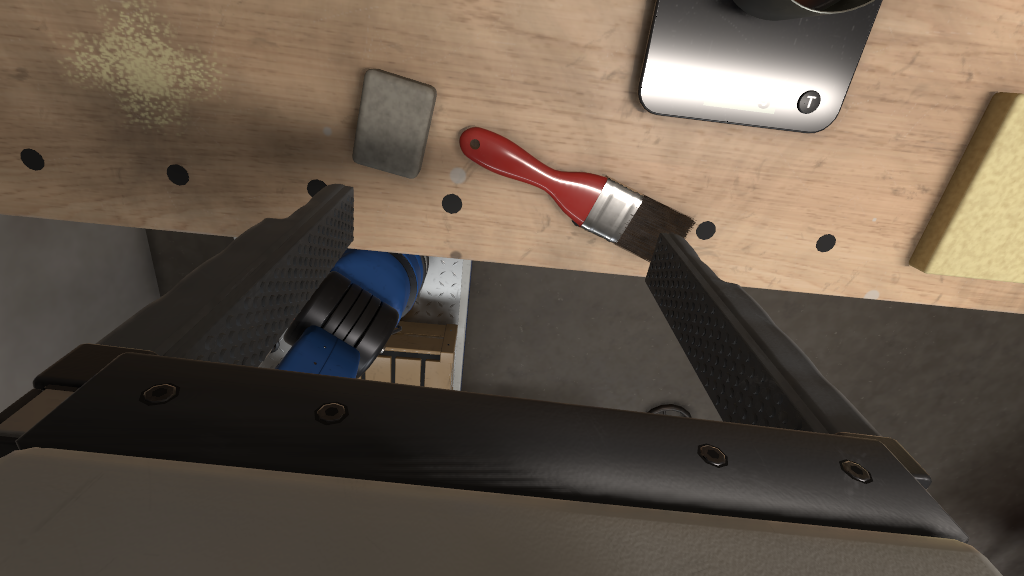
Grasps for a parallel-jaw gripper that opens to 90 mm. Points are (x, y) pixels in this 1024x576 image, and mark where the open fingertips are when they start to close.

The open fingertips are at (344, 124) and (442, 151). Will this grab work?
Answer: Yes

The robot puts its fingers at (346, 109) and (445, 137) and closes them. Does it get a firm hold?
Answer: Yes

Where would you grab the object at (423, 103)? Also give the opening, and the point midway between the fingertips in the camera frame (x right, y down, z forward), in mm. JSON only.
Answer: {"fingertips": [[350, 109], [441, 136]], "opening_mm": 77, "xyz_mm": [-96, -137, 402]}

